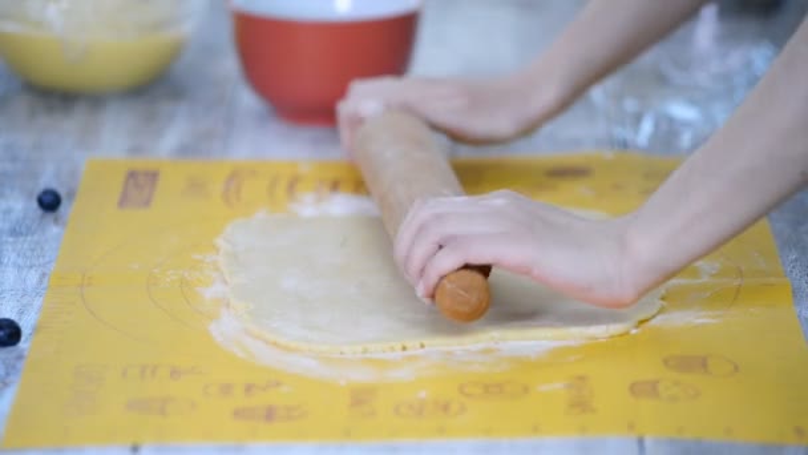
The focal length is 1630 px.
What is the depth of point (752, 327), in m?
1.078
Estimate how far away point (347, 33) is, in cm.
139.4
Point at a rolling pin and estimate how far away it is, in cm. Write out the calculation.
Pixel: (413, 180)
Opposite edges: (379, 116), (475, 318)
Size in the image = √((475 − 379)² + (318 − 116)²) = 224 px
Actual size ≈ 16.2 cm
Distance = focal length × actual size ÷ size in the image = 1630 × 16.2 ÷ 224 = 117.9 cm
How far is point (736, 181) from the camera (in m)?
0.975
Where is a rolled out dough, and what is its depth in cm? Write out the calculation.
Pixel: (372, 294)
Opposite edges: (221, 266), (651, 314)
Size in the image = √((651 − 221)² + (314 − 266)²) = 433 px
Actual size ≈ 29.4 cm
Distance = focal length × actual size ÷ size in the image = 1630 × 29.4 ÷ 433 = 110.7 cm
